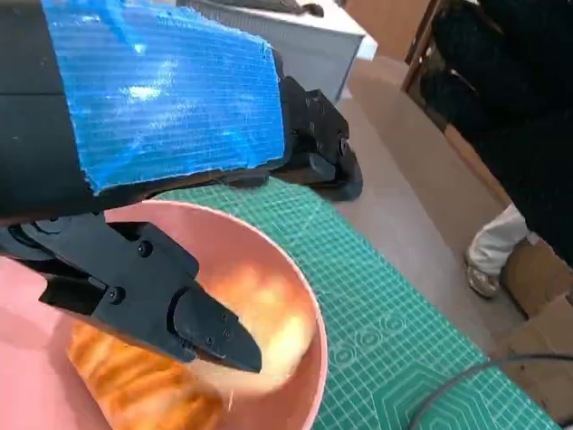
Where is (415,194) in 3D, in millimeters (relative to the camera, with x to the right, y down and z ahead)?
(722, -117, 1994)

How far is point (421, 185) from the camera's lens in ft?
6.829

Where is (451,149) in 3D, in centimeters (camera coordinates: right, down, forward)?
(117.7, -46.6, 252.9)

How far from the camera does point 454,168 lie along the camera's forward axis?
2.310 meters

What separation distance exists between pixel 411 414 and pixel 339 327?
8.9cm

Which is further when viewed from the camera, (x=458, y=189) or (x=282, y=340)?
(x=458, y=189)

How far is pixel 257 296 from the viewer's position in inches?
9.33

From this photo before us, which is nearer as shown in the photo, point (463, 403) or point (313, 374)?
point (313, 374)

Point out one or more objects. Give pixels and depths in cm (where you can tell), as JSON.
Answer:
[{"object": "orange bread", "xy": [134, 388]}, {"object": "pale bread", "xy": [264, 329], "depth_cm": 21.1}]

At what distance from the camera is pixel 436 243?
1691 mm

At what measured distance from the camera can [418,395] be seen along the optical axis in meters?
0.291

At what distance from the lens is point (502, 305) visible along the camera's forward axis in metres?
1.473

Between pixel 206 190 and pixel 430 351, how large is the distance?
11.91 inches

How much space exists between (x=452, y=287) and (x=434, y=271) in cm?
9.8

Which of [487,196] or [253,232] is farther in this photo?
[487,196]

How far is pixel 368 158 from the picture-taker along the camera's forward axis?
2191 millimetres

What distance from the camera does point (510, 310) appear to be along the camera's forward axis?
1.459 metres

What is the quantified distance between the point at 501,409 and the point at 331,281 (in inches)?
7.12
